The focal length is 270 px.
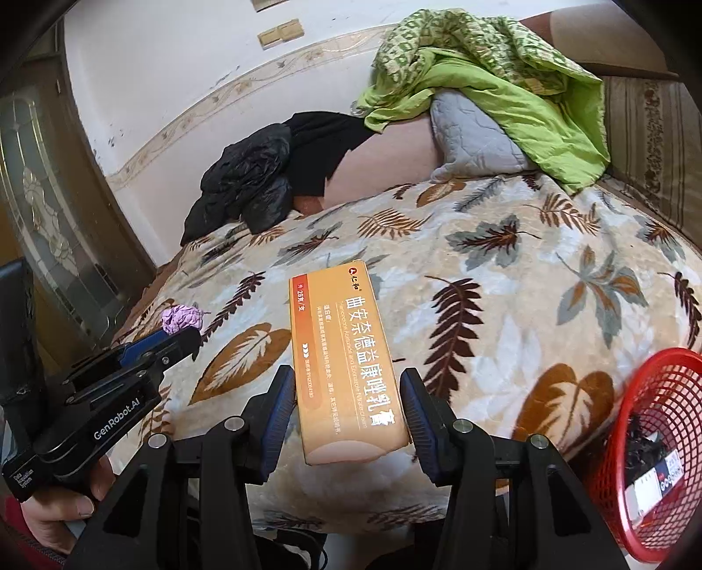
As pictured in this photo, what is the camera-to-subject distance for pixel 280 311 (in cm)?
37.7

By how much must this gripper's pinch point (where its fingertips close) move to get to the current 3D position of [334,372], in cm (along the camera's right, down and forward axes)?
(-0.7, -0.7, -1.4)

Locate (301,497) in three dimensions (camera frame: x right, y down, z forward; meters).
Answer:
(-0.039, 0.167, 0.186)

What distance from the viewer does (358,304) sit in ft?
0.43

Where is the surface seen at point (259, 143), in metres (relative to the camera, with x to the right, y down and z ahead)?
(-0.260, -0.474, 0.670)

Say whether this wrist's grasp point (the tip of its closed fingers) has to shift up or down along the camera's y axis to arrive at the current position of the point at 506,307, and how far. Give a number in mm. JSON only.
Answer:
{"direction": "up", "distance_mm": 32}

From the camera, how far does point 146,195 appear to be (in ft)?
3.01

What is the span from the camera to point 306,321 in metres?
0.13

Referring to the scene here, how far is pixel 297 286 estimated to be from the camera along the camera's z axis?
5.65 inches

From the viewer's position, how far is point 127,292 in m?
0.90

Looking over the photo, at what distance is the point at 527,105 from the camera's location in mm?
397

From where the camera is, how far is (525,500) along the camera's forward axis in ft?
0.15

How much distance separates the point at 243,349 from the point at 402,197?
47.7 centimetres

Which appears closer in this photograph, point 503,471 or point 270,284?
point 503,471

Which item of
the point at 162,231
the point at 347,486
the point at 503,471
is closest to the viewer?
the point at 503,471

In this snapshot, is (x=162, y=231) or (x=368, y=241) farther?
(x=162, y=231)

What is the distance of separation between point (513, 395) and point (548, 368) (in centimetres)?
4.1

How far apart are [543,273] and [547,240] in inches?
3.39

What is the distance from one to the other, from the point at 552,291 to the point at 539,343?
0.251 ft

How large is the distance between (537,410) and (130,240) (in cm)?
143.7

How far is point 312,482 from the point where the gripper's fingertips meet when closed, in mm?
132

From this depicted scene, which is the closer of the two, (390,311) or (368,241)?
(390,311)

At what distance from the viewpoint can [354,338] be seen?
0.403ft

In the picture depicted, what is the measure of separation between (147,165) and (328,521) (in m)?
1.35

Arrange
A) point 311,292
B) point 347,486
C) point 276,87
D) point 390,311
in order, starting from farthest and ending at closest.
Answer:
point 276,87
point 390,311
point 347,486
point 311,292

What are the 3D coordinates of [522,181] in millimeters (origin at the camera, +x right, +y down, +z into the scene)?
(395, -273, 465)

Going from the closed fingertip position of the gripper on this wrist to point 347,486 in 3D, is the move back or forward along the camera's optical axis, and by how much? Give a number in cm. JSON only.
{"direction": "forward", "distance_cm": 5.3}
